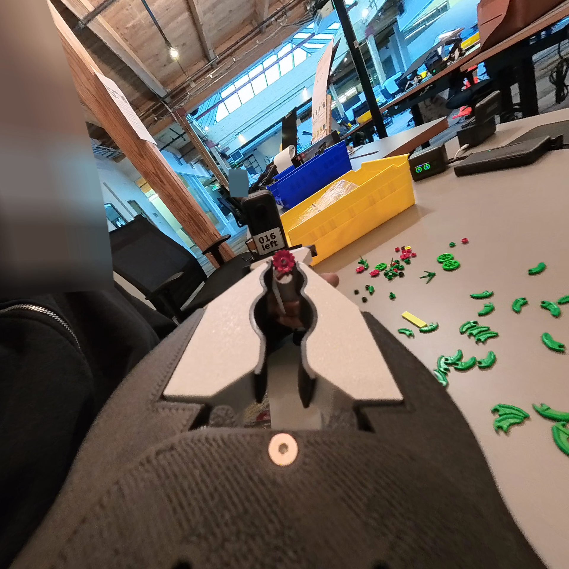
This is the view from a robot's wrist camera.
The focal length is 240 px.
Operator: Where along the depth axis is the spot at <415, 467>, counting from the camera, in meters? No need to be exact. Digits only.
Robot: 0.05
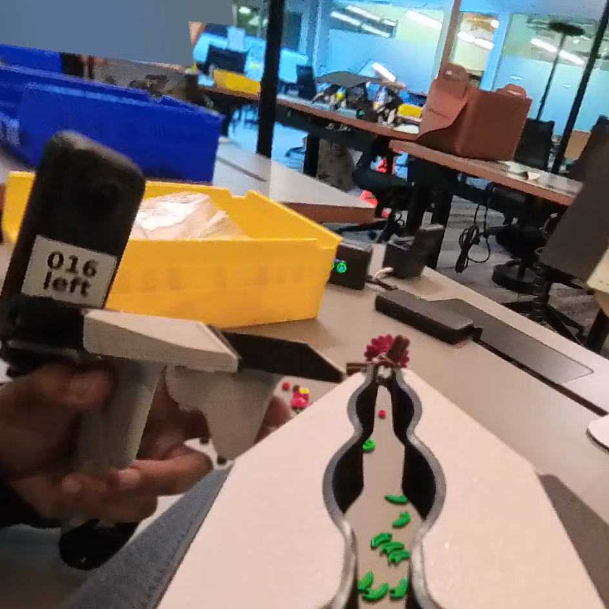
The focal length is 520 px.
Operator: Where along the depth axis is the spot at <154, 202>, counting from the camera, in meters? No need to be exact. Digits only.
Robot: 0.67
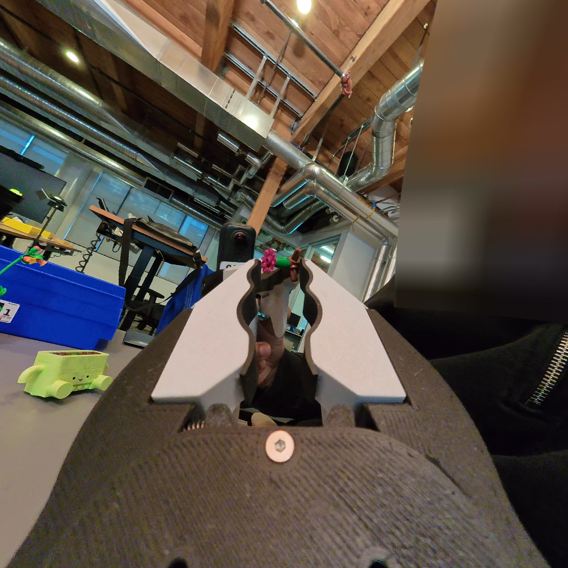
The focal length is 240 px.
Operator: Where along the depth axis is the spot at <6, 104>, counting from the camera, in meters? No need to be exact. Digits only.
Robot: 4.40
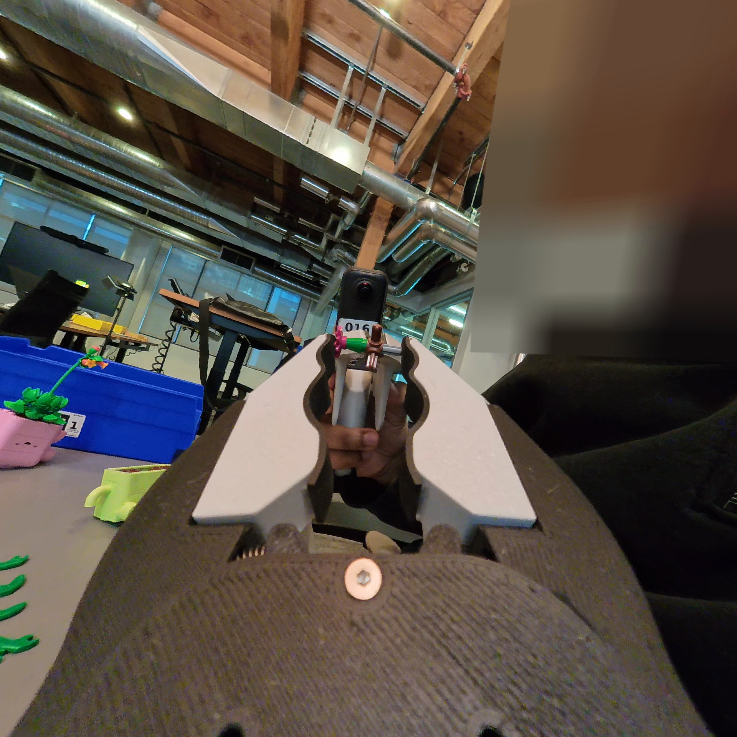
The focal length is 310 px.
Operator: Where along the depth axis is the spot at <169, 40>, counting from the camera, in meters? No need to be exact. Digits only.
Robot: 2.11
